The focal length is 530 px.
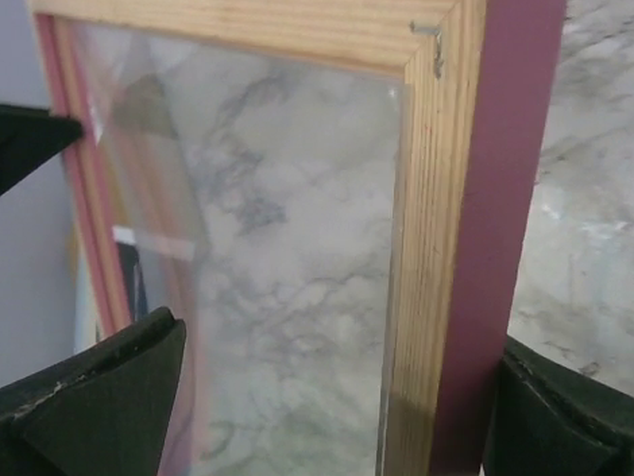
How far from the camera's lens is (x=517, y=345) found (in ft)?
0.365

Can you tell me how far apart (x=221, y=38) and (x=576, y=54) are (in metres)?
0.136

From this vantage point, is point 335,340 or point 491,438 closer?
point 491,438

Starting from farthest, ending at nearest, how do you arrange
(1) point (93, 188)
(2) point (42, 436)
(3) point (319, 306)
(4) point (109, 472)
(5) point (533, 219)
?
(1) point (93, 188) → (3) point (319, 306) → (5) point (533, 219) → (4) point (109, 472) → (2) point (42, 436)

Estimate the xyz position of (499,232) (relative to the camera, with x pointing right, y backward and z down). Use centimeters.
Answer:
(3.4, -9.6, -0.1)

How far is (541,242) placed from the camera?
0.209m

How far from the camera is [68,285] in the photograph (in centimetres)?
84.2

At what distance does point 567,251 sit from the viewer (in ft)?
0.659

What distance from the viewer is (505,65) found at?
8.4 cm

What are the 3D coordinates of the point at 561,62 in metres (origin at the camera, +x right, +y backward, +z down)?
(0.097, -0.206, -0.069)

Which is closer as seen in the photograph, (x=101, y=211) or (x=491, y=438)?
(x=491, y=438)

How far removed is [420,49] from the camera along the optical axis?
9.3 cm

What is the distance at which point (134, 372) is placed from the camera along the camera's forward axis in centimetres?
11.7

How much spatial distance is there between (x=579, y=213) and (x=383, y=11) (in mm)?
136

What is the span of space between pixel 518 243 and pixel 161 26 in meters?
0.150

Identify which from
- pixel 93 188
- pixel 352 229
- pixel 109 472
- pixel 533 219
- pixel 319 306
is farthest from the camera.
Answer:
pixel 93 188

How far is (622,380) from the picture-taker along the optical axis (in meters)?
0.182

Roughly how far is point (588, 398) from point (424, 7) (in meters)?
0.071

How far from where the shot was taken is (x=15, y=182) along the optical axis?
0.331 meters

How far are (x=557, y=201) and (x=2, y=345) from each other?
845 mm

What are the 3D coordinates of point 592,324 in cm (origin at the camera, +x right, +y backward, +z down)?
(10.3, -19.1, 3.2)

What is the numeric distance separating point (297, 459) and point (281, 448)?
1.9 cm

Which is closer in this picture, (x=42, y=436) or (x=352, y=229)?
(x=42, y=436)
